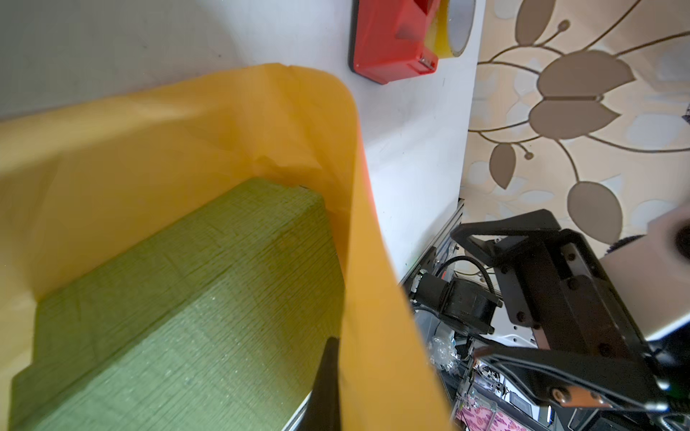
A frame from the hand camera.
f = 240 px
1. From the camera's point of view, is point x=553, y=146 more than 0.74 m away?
no
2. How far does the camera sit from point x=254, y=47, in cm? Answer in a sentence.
The estimated depth of point x=254, y=47 from the camera is 16.1 cm.
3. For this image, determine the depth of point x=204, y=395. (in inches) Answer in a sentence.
From the viewpoint of this photo, point x=204, y=395 is 4.3 in away.
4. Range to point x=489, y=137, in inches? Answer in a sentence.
The estimated depth of point x=489, y=137 from the camera is 23.8 in.
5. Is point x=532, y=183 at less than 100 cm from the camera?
yes
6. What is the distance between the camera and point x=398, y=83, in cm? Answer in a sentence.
Looking through the camera, point x=398, y=83 is about 29.9 cm away.
